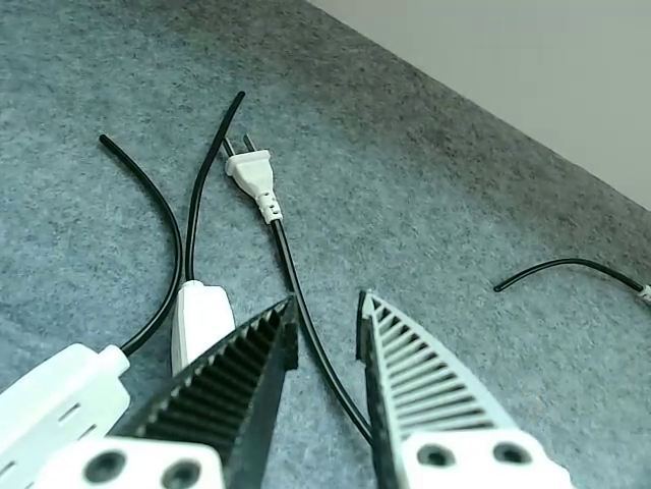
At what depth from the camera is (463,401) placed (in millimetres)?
89

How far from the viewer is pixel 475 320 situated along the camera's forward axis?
257 millimetres

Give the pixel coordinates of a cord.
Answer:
(286,256)

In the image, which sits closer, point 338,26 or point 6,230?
point 6,230

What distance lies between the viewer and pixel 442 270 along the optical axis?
0.872 feet

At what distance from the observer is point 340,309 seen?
0.229 meters

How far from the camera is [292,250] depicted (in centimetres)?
23.5

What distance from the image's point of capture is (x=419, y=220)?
27.8cm

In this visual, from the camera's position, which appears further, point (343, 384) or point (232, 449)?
point (343, 384)

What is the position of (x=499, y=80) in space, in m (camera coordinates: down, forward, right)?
(-0.121, 0.344, 0.130)

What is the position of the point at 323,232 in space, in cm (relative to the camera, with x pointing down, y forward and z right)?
(-0.6, 24.8, -0.1)

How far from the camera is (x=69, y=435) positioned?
147 millimetres

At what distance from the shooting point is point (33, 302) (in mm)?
181

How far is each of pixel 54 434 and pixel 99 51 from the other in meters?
0.200

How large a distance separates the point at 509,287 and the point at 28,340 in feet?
0.808

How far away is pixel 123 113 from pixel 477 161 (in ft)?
0.754

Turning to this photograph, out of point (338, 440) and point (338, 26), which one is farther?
point (338, 26)

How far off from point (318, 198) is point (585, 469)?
0.652ft
